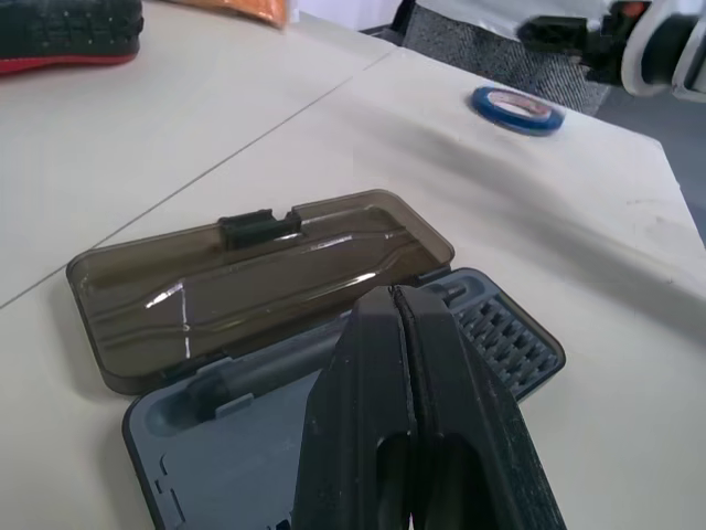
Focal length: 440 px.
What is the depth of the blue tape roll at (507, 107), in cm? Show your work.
Actual span ≈ 11.7 cm
Edges: (472, 94), (558, 128)
Span in pixels = √((558 − 472)² + (128 − 94)²) = 92 px
Distance from the camera = focal length × actual span ÷ span in pixels = 440 × 11.7 ÷ 92 = 56.0 cm
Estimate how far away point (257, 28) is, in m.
0.579
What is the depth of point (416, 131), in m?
0.448
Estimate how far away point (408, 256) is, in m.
0.277
